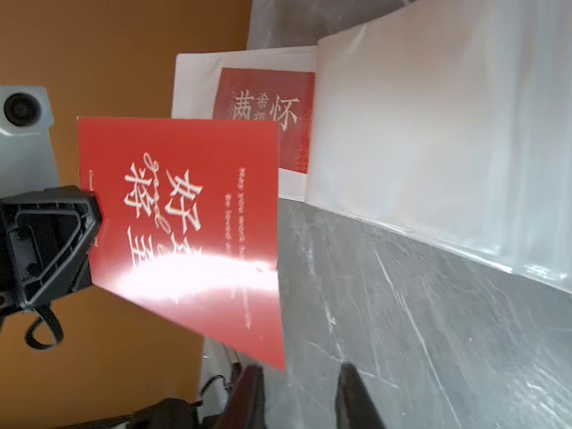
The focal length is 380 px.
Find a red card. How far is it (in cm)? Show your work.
Location: (182, 179)
Opposite edges: (179, 119), (183, 325)
Size in pixels = √((183 - 179)² + (325 - 119)²) = 206 px
True size ≈ 9.2 cm
Depth = focal length × true size / size in pixels = 380 × 9.2 / 206 = 17.0 cm
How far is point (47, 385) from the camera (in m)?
0.708
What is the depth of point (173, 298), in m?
0.186
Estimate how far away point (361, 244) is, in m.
0.319
